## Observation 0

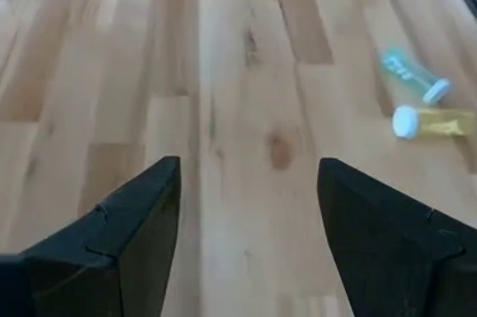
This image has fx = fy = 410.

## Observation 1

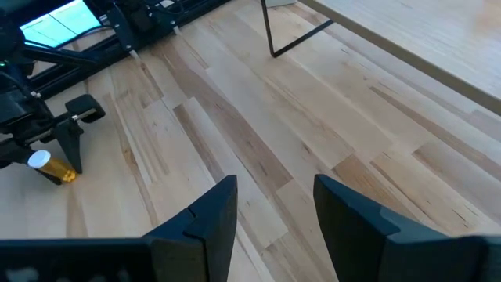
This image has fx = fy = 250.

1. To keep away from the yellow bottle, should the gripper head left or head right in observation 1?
right
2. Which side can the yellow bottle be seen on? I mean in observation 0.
right
